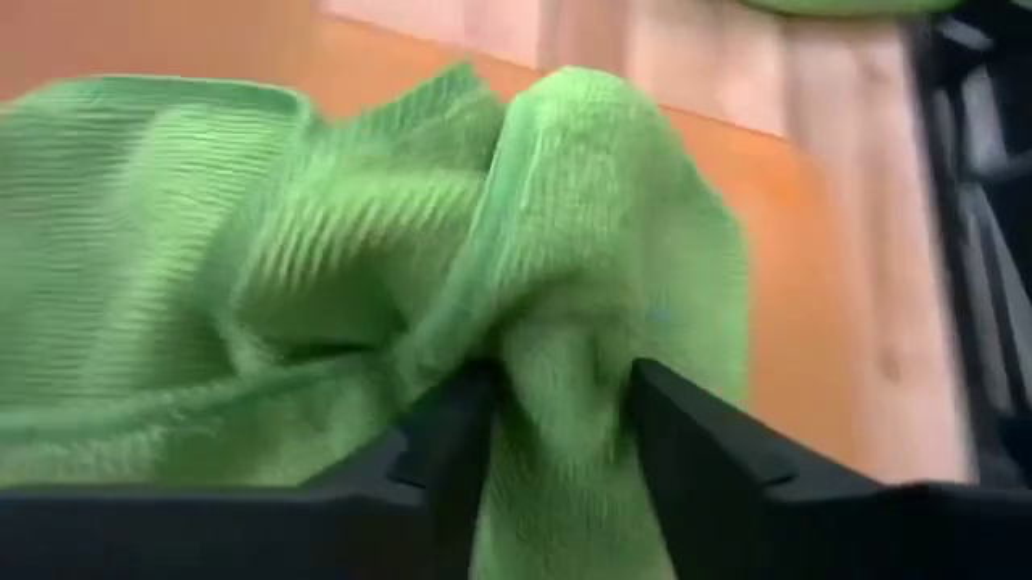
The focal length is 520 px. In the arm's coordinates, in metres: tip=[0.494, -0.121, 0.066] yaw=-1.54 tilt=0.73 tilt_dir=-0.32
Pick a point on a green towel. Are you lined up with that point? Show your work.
Green towel: pixel (242, 239)
Where the gripper would land if lowered straight down: (567, 385)
Offset right in the image ≈ -0.066 m
Offset up in the image ≈ 0.025 m
Image right, in the arm's axes = (cos(yaw), sin(yaw)) = (cos(-1.54), sin(-1.54)) = (0.031, -1.000)
Image up, in the arm's axes = (-sin(yaw), cos(yaw)) = (1.000, 0.031)
Move = offset right × image right + offset up × image up = -0.066 × (0.031, -1.000) + 0.025 × (1.000, 0.031) = (0.023, 0.067) m
Target = tip + move = (0.494, -0.121) + (0.023, 0.067) = (0.517, -0.054) m
Distance to move = √(0.023² + 0.067²) = 0.071 m
Lined up (within 0.02 m)? 0.071 ≥ 0.02, so no
